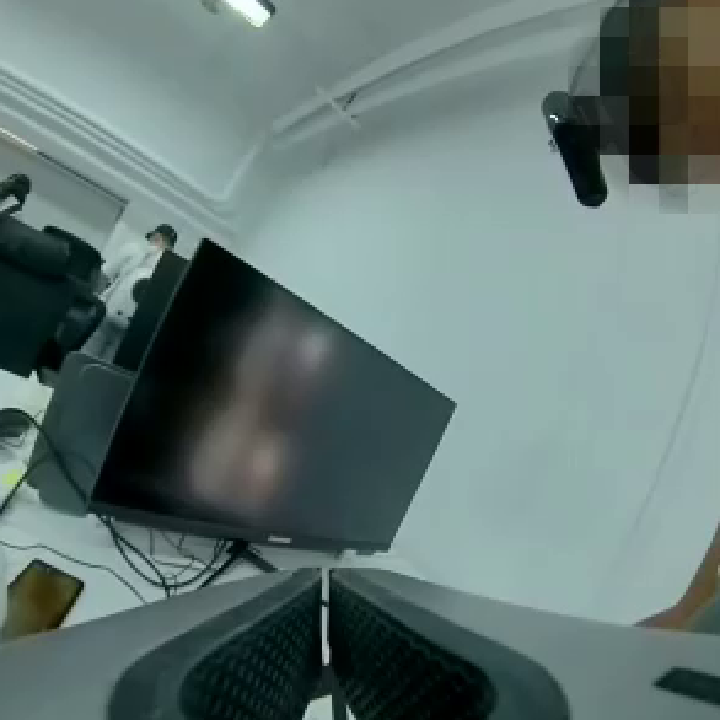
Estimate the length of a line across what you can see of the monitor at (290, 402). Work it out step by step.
Actual size ≈ 36.1 cm
Edge pixels: (227, 538), (329, 319)
Size in the image = √((329 - 227)² + (538 - 319)²) = 242 px
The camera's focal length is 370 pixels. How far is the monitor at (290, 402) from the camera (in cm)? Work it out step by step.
Depth = focal length · actual size / size in the image = 370 · 36.1 / 242 = 55.2 cm
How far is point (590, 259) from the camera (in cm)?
98.9
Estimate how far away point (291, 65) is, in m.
2.269
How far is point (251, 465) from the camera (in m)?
0.523
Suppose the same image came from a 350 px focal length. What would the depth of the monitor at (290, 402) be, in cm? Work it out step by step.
Depth = focal length · actual size / size in the image = 350 · 36.1 / 242 = 52.2 cm
